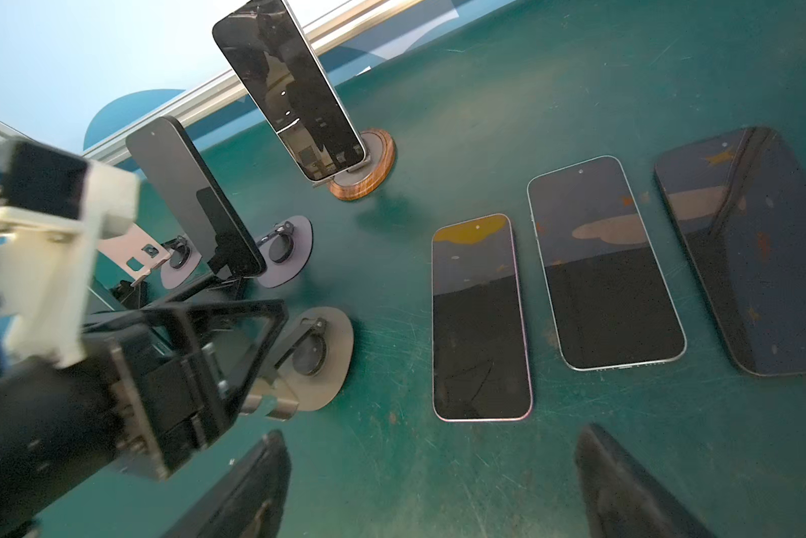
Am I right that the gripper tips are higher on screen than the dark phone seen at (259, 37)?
No.
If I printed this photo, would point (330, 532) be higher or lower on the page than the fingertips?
In the photo, point (330, 532) appears lower than the fingertips.
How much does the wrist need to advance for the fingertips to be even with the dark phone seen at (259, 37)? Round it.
10 inches ahead.
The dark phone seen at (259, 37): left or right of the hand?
My answer: left.
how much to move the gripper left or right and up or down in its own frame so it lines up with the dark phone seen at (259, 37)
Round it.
Go 5 inches left and 4 inches up.
